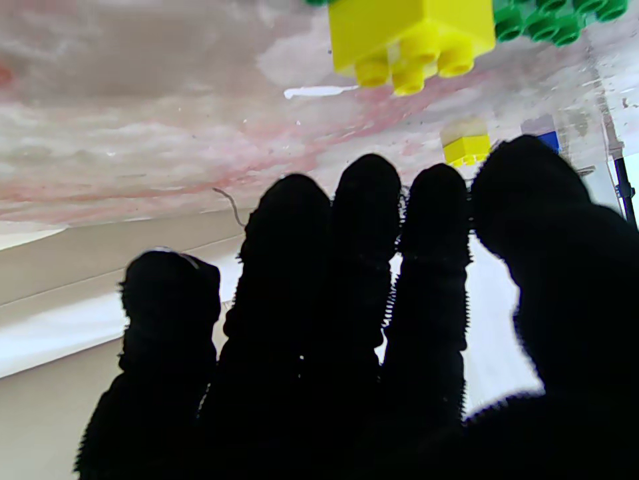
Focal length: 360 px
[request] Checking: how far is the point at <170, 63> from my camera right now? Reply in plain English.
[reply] Roughly 15.0 centimetres.
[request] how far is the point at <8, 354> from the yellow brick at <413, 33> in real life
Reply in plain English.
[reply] Best guess: 49.3 centimetres.
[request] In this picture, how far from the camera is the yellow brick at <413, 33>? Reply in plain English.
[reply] I'd say 8.9 centimetres.
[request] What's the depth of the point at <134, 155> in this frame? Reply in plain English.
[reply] Approximately 24.4 centimetres.
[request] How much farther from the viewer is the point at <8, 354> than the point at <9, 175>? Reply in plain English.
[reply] Close to 14.6 centimetres.
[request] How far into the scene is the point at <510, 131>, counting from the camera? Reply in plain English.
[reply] Around 34.2 centimetres.
